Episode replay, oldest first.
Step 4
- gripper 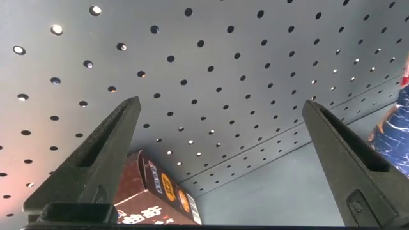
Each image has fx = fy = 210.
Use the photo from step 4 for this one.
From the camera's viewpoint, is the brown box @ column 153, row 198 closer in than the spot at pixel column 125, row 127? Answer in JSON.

{"estimate": false}

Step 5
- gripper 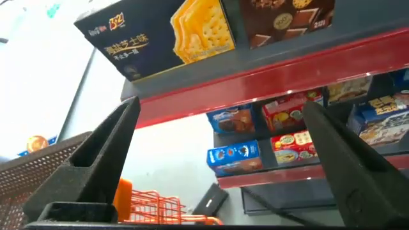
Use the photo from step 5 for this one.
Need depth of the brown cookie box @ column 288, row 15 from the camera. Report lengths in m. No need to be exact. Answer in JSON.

{"estimate_m": 0.22}

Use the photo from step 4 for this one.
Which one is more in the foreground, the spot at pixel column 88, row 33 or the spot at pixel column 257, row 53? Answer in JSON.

{"estimate": "spot at pixel column 88, row 33"}

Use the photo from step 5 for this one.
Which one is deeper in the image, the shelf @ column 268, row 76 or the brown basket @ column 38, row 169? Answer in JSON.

{"estimate": "brown basket"}

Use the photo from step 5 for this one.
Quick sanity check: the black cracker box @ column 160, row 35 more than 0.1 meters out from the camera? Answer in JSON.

{"estimate": true}

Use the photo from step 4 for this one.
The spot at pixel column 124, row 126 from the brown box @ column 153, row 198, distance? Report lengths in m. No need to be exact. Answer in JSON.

{"estimate_m": 0.10}

